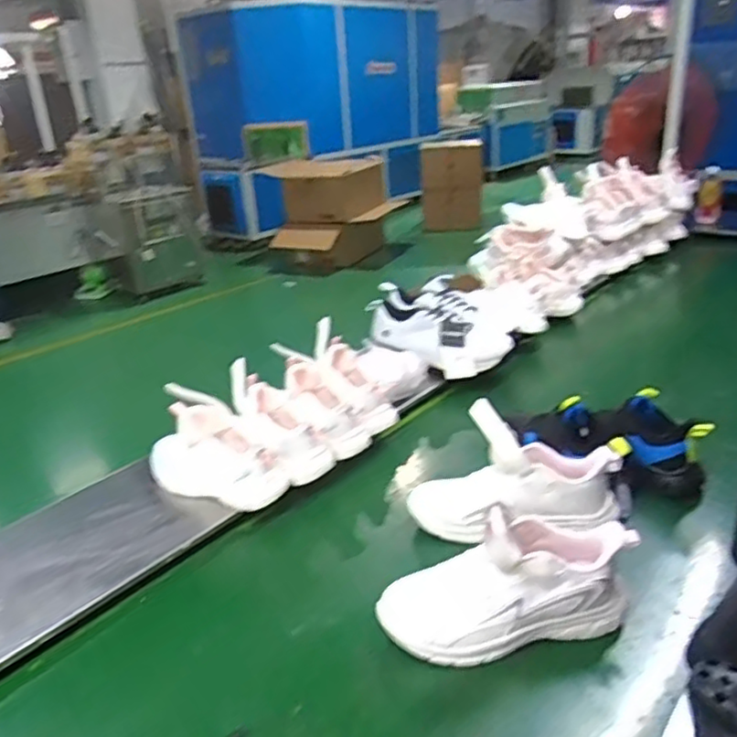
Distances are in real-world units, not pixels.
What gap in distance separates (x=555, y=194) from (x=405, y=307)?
30.68 inches

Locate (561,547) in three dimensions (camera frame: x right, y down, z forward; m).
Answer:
(0.218, 0.201, 0.733)

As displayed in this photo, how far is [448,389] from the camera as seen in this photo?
50.94 inches

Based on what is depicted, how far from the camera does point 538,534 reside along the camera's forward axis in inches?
28.99

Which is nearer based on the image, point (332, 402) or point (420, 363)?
point (332, 402)

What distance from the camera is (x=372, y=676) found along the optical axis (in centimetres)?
69.1

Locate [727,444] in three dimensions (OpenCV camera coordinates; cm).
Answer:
(57.9, 12.3, 105.1)

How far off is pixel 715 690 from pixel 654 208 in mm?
1954

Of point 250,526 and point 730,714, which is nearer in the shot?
point 730,714

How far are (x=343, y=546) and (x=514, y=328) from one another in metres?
0.756

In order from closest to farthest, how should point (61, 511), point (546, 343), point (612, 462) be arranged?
point (612, 462), point (61, 511), point (546, 343)

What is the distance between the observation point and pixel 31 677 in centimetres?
70.1

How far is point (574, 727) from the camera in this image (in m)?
0.633

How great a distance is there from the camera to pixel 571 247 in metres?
1.784

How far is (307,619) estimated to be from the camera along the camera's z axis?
74.3 centimetres

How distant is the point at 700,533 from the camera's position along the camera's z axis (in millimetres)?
953

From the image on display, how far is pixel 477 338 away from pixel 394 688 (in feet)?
2.554

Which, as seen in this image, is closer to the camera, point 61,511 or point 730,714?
point 730,714

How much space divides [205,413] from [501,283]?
0.879 meters

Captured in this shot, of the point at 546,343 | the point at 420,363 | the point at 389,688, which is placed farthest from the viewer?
the point at 546,343

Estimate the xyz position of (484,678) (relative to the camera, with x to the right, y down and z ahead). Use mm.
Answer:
(120, 323, 678)

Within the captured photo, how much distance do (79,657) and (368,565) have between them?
34.2 cm

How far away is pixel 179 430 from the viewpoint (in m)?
0.946
